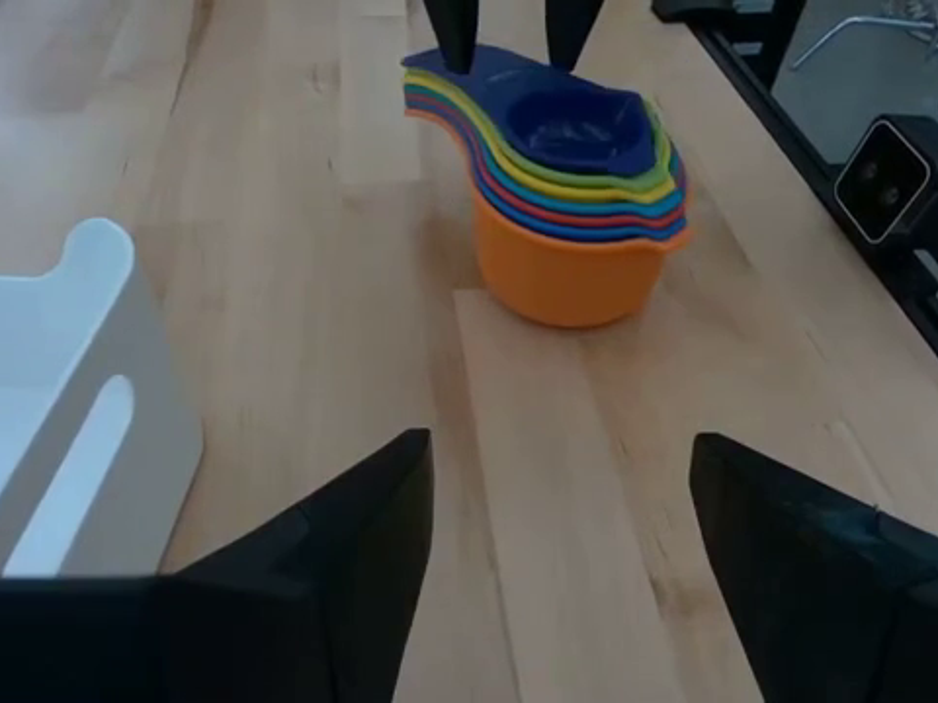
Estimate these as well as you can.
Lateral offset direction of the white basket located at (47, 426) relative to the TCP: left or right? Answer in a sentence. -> The side of the gripper that the white basket is on is the left.
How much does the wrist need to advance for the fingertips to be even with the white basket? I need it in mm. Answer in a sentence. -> The gripper's remaining advance to be level with the white basket is 20 mm.
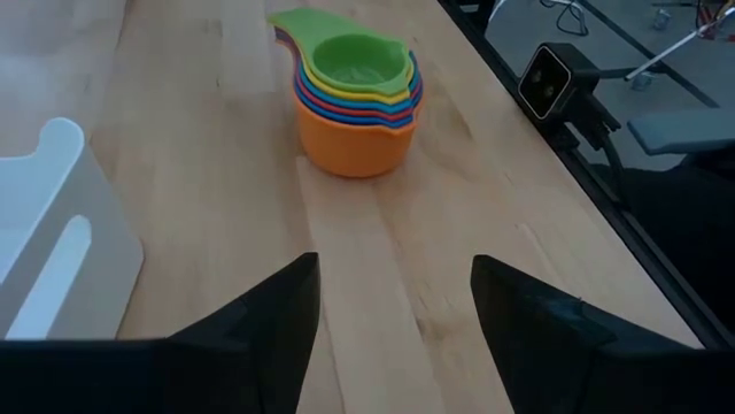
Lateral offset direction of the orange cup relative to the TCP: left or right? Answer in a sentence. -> The side of the gripper that the orange cup is on is the left.
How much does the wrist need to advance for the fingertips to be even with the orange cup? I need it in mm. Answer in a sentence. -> The gripper's remaining advance to be level with the orange cup is 129 mm.
